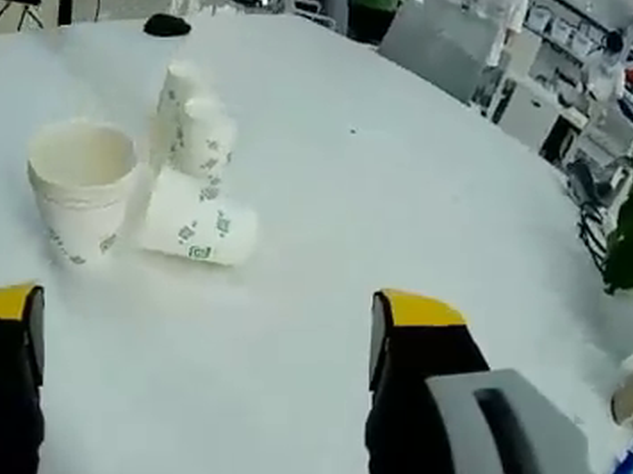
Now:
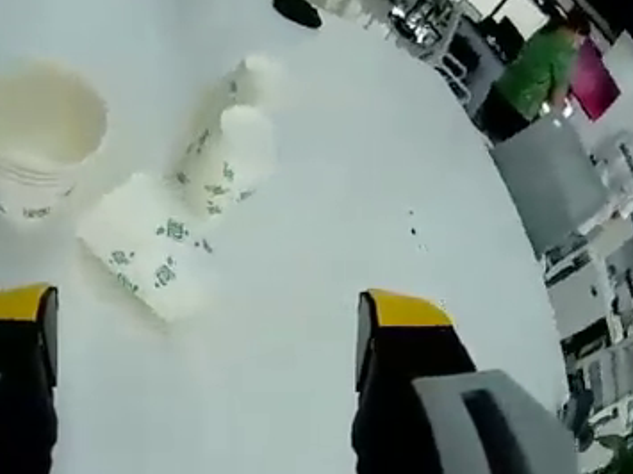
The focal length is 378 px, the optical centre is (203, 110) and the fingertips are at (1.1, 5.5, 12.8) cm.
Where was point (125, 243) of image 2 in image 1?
[185, 219]
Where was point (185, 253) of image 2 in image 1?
[227, 203]
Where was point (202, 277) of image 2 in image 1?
[246, 212]
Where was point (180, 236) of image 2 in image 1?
[215, 195]
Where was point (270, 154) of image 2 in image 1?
[232, 116]
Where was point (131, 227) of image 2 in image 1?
[180, 208]
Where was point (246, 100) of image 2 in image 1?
[188, 96]
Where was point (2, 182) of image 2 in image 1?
[82, 219]
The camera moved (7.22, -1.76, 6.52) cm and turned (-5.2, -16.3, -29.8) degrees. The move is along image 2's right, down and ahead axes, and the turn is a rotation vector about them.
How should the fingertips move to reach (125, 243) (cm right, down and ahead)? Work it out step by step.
In image 1: (185, 219)
Lens distortion: small
Without the rotation = (185, 219) rotated by (5.2, 16.3, 29.8) degrees = (245, 189)
Shift in x = 245 - 125 = 120 px
Pixels from centre = 245 - 203 = 42 px
Depth = (focal length * move right - pixels from centre * move ahead) / shift = (378 * 7.22 - 42 * 6.52) / 120 = (2729.16 - 273.84) / 120 = 2455.32 / 120 = 20.5 cm
Right of the camera ≈ -4.5 cm
Down from the camera ≈ 7.6 cm
From the fingertips = (right, down, depth) - fingertips = (-4.5, 7.6, 20.5) - (1.1, 5.5, 12.8) = (-5.6, 2.1, 7.7) cm
Would closing now pinch that exact spot? no
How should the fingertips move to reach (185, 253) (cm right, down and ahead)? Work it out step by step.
In image 1: (227, 203)
Lens distortion: small
Without the rotation = (227, 203) rotated by (5.2, 16.3, 29.8) degrees = (290, 199)
Shift in x = 290 - 185 = 105 px
Pixels from centre = 290 - 203 = 87 px
Depth = (focal length * move right - pixels from centre * move ahead) / shift = (378 * 7.22 - 87 * 6.52) / 105 = (2729.16 - 567.24) / 105 = 2161.92 / 105 = 20.6 cm
Right of the camera ≈ -1.0 cm
Down from the camera ≈ 8.2 cm
From the fingertips = (right, down, depth) - fingertips = (-1.0, 8.2, 20.6) - (1.1, 5.5, 12.8) = (-2.1, 2.7, 7.8) cm
Would closing now pinch that exact spot? no
